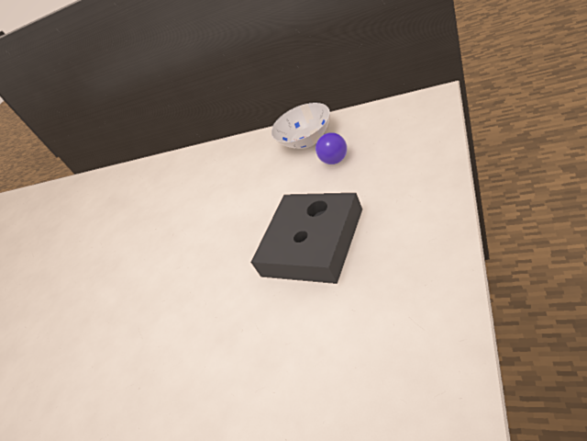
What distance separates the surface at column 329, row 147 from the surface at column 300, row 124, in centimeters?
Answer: 13
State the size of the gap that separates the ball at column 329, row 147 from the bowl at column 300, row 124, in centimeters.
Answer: 2
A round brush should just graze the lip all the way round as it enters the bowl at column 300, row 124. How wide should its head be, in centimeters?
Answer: 9
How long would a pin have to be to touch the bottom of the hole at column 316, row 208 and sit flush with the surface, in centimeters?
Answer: 2
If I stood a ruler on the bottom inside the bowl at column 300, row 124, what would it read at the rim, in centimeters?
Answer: 3
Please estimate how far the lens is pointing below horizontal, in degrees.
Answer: 40
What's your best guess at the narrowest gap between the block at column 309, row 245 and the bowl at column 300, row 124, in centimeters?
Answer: 10
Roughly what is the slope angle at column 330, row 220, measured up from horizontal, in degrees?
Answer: 0
